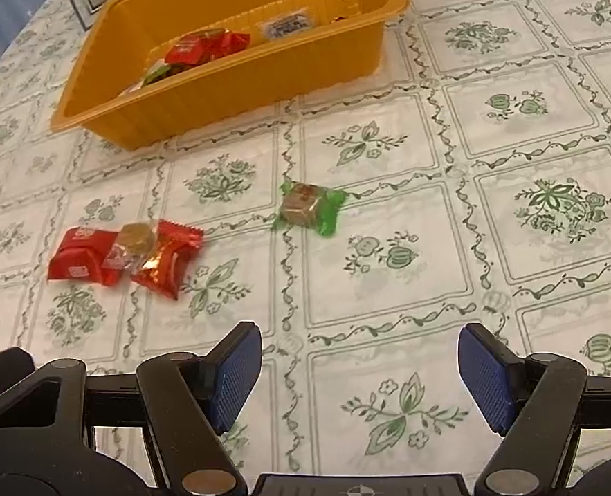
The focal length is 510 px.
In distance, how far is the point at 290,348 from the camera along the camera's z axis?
251 mm

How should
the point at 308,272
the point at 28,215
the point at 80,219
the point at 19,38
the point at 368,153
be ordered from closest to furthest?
1. the point at 308,272
2. the point at 368,153
3. the point at 80,219
4. the point at 28,215
5. the point at 19,38

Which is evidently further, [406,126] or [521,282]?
[406,126]

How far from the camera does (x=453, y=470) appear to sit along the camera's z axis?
0.19 metres

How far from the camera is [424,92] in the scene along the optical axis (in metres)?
0.33

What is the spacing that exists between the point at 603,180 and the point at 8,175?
1.647 feet

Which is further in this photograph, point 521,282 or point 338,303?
point 338,303

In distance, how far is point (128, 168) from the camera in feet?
1.26

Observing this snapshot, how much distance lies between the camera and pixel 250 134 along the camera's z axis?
358 millimetres

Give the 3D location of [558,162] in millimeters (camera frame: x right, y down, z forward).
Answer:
(140, -46, 259)

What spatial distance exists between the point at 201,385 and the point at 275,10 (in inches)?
17.08

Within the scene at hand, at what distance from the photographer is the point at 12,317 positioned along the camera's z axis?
1.090 feet

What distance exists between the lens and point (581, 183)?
246 millimetres

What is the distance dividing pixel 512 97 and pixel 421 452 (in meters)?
0.22

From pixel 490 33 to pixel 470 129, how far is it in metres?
0.11

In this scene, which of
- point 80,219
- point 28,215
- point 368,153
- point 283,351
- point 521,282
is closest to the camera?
point 521,282

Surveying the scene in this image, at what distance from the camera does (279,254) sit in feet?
0.94

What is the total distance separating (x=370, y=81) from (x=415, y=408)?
234mm

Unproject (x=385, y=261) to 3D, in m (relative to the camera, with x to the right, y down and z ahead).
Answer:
(0.040, 0.007, 0.260)

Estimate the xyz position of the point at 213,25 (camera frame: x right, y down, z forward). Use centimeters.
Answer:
(-9.5, -21.7, 47.2)

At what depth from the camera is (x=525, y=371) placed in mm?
92

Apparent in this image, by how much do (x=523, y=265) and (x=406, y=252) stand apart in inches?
2.35

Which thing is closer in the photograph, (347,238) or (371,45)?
(347,238)
